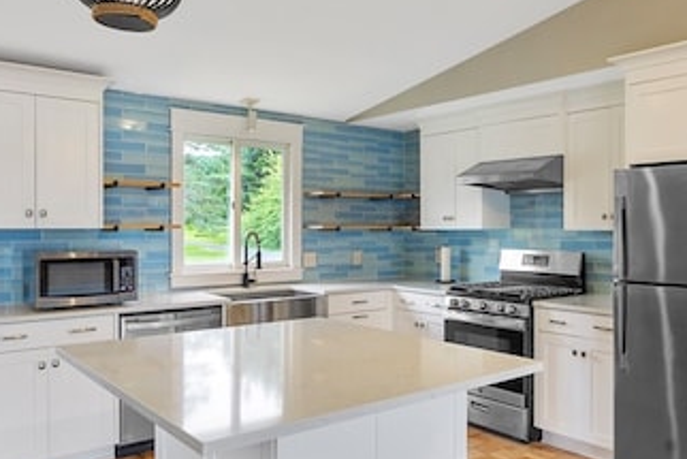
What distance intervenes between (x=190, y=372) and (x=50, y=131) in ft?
7.79

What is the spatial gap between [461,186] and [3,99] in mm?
2811

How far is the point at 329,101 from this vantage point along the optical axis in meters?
4.93

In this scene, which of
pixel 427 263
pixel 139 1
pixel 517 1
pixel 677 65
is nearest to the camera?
pixel 139 1

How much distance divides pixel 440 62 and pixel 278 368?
8.89ft

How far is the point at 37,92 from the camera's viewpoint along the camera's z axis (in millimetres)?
4011

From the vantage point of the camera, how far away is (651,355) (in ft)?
9.49

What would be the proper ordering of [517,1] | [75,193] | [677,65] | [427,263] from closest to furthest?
[677,65] → [517,1] → [75,193] → [427,263]

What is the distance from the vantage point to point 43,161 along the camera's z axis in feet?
13.2

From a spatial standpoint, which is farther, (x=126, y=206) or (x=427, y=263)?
(x=427, y=263)

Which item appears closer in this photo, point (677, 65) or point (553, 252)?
point (677, 65)

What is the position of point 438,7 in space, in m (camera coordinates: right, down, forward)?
(0.52, -1.18, 3.48)

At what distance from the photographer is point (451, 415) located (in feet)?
7.65

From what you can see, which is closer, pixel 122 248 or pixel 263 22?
pixel 263 22

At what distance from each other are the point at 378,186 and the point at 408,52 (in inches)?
68.2

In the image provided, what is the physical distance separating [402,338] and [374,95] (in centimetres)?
257

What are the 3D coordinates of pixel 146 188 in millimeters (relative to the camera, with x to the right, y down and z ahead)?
(-1230, -265, 4606)

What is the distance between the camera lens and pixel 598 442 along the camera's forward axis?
3457 millimetres

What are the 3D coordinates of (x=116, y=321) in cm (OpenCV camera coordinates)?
(-122, 51, 399)

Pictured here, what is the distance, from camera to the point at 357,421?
2111 mm

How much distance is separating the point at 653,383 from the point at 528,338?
961 millimetres

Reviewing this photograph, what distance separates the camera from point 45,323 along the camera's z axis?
3823 mm

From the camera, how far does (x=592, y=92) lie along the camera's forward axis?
12.4 feet
